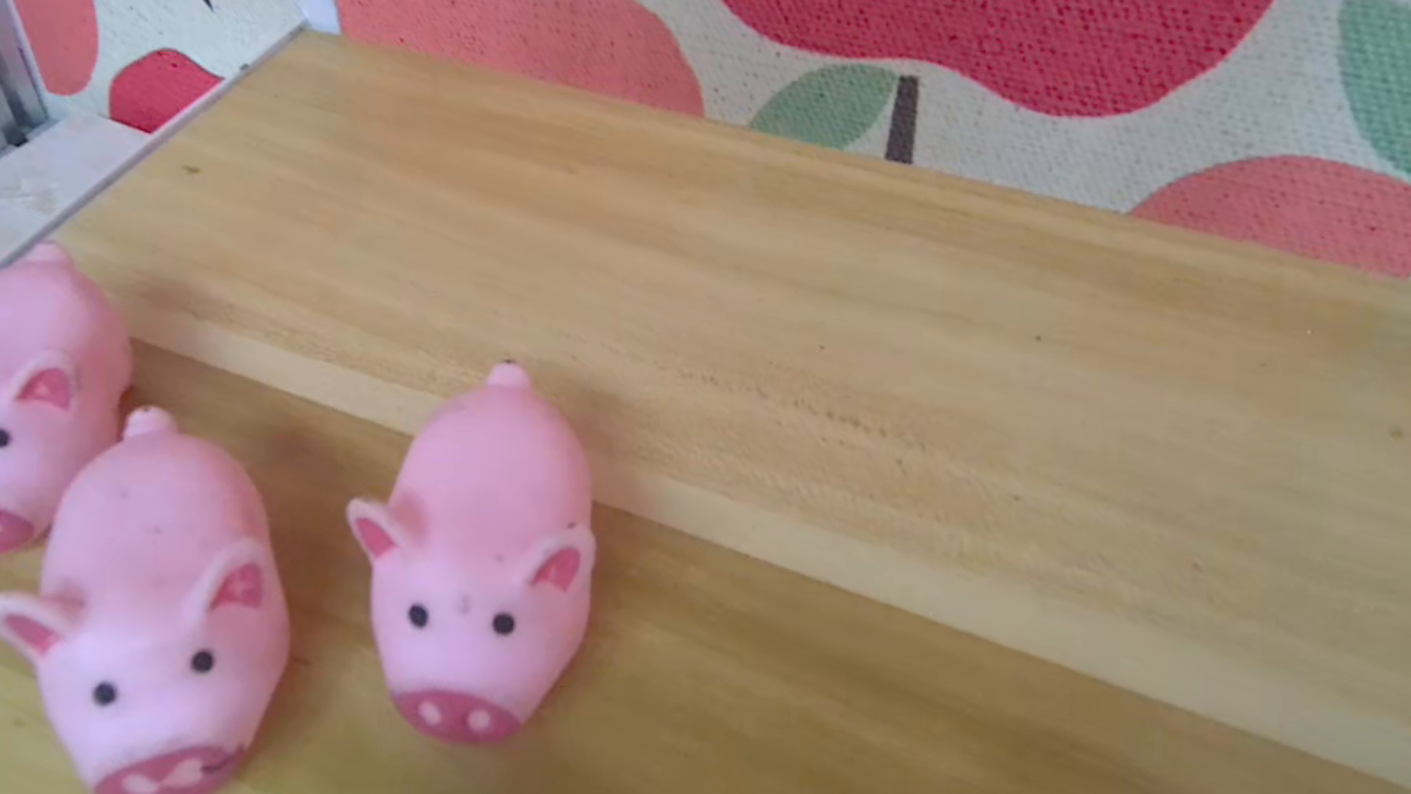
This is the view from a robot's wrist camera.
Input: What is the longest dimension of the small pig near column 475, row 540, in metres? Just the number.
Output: 0.044
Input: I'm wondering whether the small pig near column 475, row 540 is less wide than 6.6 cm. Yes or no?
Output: yes
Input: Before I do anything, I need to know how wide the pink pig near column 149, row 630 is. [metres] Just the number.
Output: 0.036
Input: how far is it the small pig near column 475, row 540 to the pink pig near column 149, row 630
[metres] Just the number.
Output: 0.042
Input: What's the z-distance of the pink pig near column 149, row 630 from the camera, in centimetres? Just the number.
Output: 12.0
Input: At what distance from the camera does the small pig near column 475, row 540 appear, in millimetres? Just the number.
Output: 128
